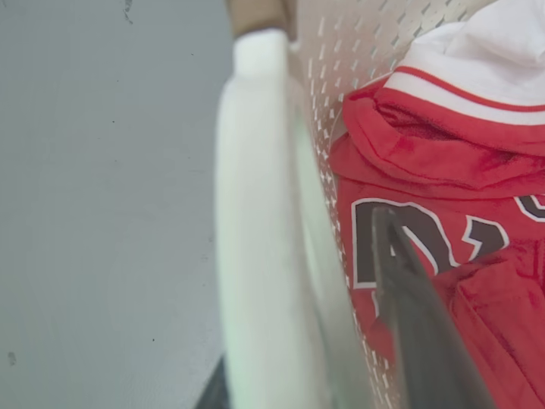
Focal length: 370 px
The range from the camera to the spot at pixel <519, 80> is 17 cm.
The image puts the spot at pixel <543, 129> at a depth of 16 cm.
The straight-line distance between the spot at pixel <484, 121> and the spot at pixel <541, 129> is 3 cm.
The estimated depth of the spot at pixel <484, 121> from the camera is 17 cm.
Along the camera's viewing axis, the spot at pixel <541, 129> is 16 cm out.
